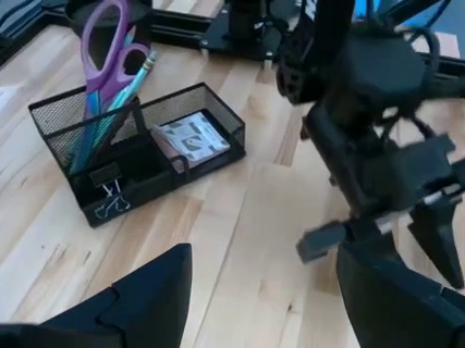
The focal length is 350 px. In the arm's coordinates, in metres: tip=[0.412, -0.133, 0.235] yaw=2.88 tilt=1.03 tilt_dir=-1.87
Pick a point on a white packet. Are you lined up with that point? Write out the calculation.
White packet: pixel (192, 135)
Spot straight below the gripper: below the picture
Offset right in the picture ≈ -0.055 m
Offset up in the picture ≈ 0.297 m
Picture right, in the arm's axes = (cos(yaw), sin(yaw)) = (cos(2.88), sin(2.88)) = (-0.966, 0.259)
Picture up, in the arm's axes = (-sin(yaw), cos(yaw)) = (-0.259, -0.966)
Move = offset right × picture right + offset up × picture up = -0.055 × (-0.966, 0.259) + 0.297 × (-0.259, -0.966) = (-0.024, -0.301) m
Goal = tip + move = (0.412, -0.133) + (-0.024, -0.301) = (0.388, -0.434) m
Distance to move = √((-0.024)² + (-0.301)²) = 0.302 m
Lined up (within 0.02 m)? 0.302 ≥ 0.02, so no
